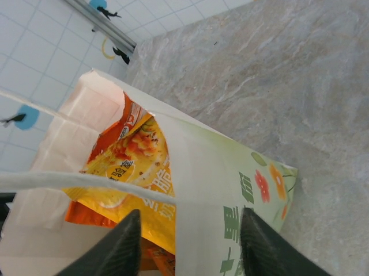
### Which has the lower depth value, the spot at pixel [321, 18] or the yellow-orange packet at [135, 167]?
The yellow-orange packet at [135, 167].

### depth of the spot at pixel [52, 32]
Approx. 66.0 cm.

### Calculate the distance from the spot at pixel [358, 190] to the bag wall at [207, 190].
Approx. 24.1 cm.

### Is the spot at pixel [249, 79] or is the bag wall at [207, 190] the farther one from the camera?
The spot at pixel [249, 79].

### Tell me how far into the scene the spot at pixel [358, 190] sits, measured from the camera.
Approx. 26.3 cm.

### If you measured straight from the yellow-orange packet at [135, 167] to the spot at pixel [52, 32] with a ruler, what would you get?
Approx. 66.7 cm.

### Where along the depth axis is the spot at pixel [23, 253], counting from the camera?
Approx. 21.5 cm.

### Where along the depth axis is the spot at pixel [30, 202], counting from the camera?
Approx. 21.5 cm.

